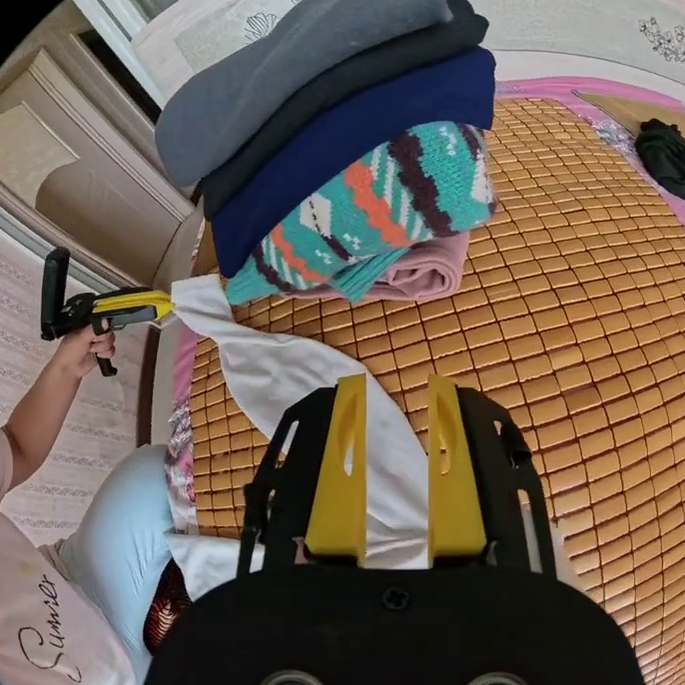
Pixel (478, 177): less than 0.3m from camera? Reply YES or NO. YES.
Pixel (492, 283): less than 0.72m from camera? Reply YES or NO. YES.
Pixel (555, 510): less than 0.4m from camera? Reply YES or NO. YES.
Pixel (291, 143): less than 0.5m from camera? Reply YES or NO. YES.
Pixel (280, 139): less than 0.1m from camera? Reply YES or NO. NO.
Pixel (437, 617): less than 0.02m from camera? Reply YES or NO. NO.
